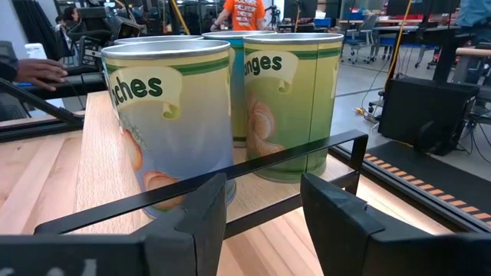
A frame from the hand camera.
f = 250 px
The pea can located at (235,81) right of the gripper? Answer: No
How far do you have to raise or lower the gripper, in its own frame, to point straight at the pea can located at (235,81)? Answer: Up 3.0 cm
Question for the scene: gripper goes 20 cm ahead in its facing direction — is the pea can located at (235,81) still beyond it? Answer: No
